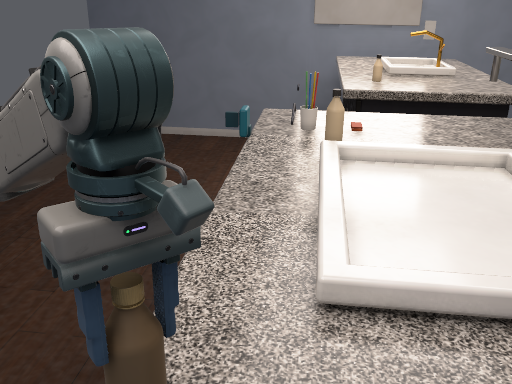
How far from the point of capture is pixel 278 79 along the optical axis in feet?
16.423

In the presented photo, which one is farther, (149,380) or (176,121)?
(176,121)

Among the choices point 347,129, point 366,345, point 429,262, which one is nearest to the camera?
point 366,345

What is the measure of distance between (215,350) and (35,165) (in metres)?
0.450

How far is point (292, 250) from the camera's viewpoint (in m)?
1.051

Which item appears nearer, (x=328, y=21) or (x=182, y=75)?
(x=328, y=21)

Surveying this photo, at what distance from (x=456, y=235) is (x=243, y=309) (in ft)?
1.772

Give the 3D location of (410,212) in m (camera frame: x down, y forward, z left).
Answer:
(0.051, 1.209, -0.382)

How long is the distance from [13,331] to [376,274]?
1.933 meters

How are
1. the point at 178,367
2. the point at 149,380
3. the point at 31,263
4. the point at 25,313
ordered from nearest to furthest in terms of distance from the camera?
the point at 149,380 → the point at 178,367 → the point at 25,313 → the point at 31,263

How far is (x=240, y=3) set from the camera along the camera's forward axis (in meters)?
4.784

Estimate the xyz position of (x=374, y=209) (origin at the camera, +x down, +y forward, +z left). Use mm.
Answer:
(44, 1224, -296)

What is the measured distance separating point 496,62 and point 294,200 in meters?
1.523

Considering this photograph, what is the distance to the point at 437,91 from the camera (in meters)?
2.894

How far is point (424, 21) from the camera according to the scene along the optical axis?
4.633m

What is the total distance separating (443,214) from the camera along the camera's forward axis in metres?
1.201

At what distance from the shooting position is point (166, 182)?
0.404 m

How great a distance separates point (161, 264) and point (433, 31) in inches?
191.67

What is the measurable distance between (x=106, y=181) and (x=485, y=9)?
16.553 feet

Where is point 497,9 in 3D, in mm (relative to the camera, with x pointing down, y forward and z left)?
(-1684, 4517, -2229)

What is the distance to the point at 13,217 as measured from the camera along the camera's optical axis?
331.2 centimetres

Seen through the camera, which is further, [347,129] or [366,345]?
[347,129]

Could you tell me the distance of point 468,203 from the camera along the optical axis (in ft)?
4.158
